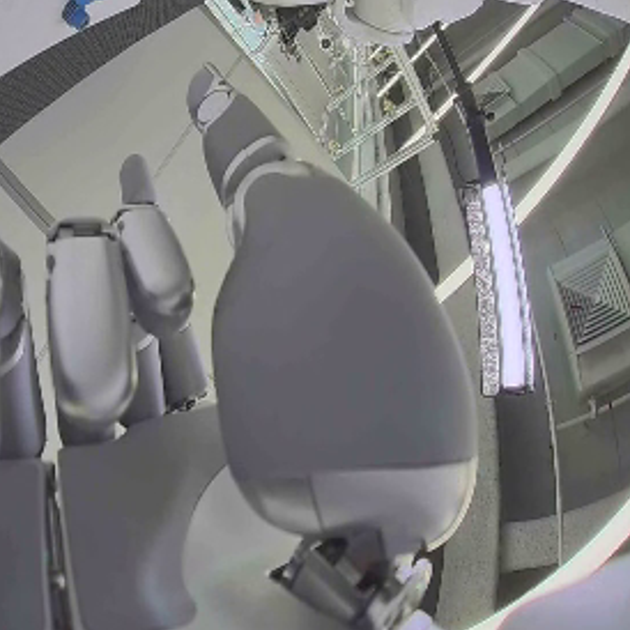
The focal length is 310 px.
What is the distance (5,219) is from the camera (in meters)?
0.62

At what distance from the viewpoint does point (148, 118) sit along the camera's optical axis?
3.323 feet

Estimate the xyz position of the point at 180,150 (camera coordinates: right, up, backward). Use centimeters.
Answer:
(-57.4, 57.1, -118.0)

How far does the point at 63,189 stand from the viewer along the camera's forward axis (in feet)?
2.64

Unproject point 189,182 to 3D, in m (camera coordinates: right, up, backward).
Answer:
(-0.545, 0.464, -1.238)

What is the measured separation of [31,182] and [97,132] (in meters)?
0.31

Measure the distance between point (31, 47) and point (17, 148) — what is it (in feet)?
2.99

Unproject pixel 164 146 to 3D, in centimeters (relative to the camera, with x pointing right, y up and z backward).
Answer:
(-61.1, 55.6, -109.4)

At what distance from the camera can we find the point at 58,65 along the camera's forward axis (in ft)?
0.71

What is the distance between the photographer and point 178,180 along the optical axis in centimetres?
119.9

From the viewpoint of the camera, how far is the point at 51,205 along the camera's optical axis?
0.78 m

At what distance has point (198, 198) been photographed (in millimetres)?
1284

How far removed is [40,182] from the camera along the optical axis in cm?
72.6

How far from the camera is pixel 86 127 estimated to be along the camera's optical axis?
82.7 centimetres

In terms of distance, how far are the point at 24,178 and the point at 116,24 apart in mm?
808
